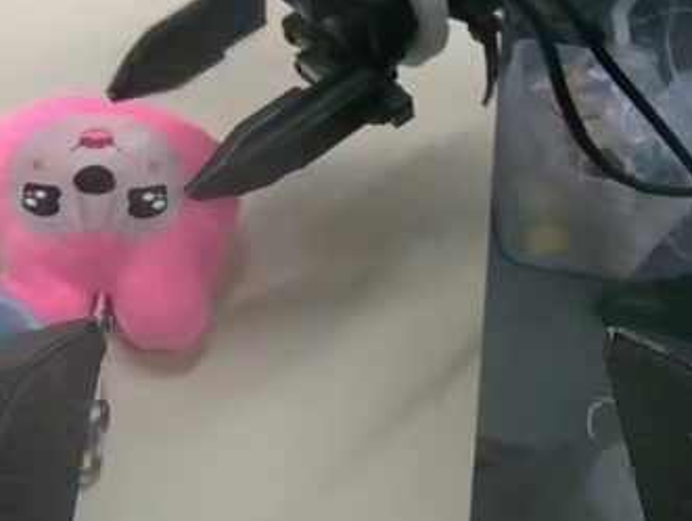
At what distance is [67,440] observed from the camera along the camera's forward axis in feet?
0.28

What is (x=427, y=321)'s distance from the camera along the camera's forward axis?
329 millimetres

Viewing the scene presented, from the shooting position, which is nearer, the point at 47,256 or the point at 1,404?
the point at 1,404

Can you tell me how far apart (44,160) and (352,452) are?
0.497 ft

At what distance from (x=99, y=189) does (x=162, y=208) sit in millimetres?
23

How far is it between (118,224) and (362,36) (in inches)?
4.21

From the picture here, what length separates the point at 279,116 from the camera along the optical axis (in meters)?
0.29

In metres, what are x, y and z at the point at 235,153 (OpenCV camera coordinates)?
(-0.038, -0.036, 0.282)

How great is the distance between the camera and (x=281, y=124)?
285 mm

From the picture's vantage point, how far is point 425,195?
37.6 centimetres

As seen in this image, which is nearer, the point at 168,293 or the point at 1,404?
the point at 1,404

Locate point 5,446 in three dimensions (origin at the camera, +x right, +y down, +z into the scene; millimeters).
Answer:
(-29, 16, 68)

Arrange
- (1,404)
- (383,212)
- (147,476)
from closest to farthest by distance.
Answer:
(1,404)
(147,476)
(383,212)

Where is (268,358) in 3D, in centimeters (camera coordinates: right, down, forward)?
(-2.8, 3.6, 29.9)

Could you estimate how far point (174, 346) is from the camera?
0.938 feet

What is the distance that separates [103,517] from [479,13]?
221 mm

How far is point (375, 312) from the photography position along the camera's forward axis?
0.33 meters

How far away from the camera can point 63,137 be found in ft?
0.99

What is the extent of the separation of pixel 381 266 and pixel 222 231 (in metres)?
0.07

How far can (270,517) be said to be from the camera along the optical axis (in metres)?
0.26

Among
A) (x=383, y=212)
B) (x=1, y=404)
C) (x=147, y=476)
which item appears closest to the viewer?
(x=1, y=404)

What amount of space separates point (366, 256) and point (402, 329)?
1.49 inches
